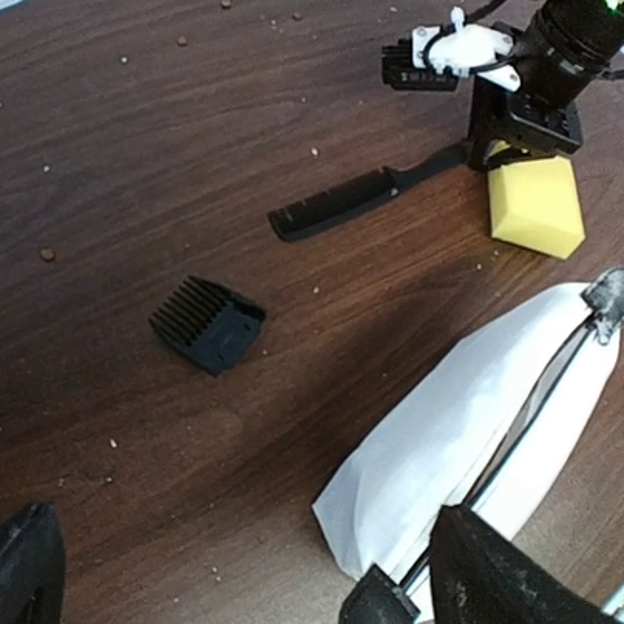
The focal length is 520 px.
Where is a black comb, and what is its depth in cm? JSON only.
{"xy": [209, 323], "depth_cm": 31.6}
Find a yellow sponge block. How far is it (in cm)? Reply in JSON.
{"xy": [535, 213], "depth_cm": 34.6}
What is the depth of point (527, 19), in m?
0.515
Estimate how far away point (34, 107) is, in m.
0.381
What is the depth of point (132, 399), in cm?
29.9
